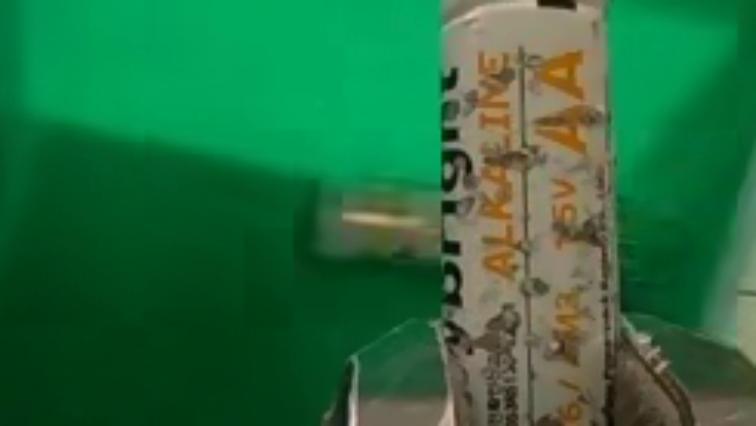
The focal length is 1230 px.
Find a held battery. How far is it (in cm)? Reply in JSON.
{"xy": [526, 263], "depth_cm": 9.3}
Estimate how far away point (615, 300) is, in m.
0.09
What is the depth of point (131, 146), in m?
0.21
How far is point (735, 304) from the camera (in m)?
0.14
